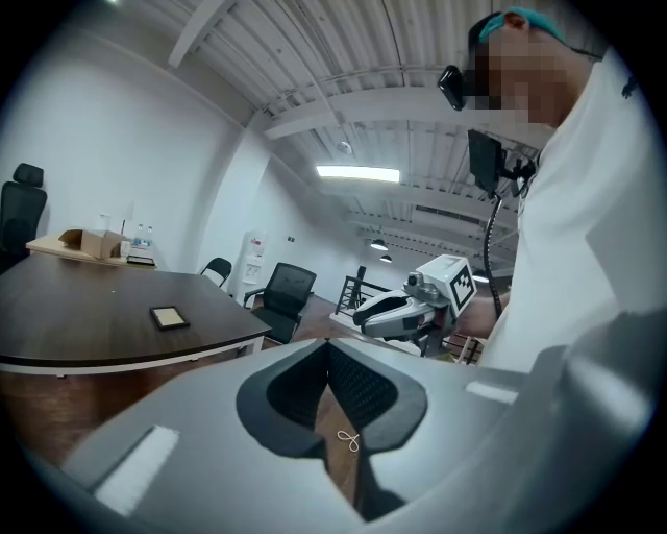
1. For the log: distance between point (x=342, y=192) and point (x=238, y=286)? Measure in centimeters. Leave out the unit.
233.6
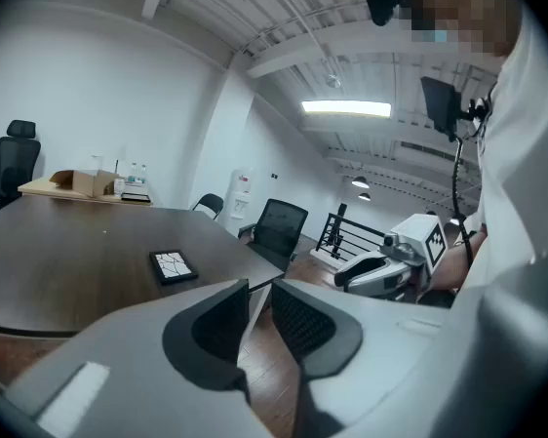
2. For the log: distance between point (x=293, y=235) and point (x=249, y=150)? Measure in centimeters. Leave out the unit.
157.0
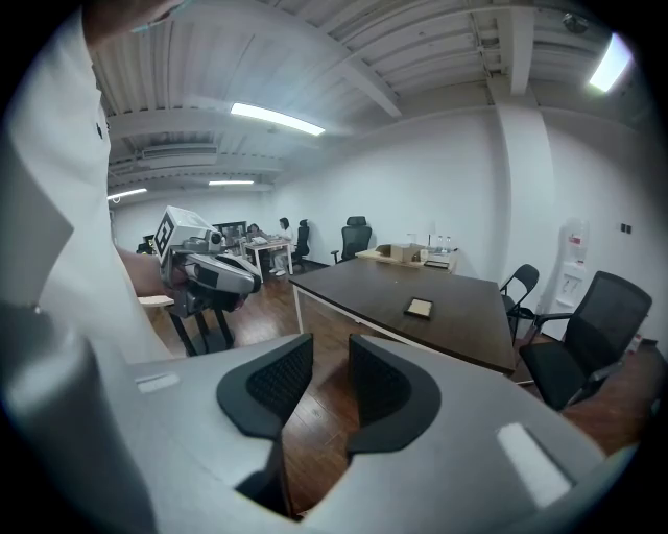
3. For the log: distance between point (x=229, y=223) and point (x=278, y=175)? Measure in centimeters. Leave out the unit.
182.0
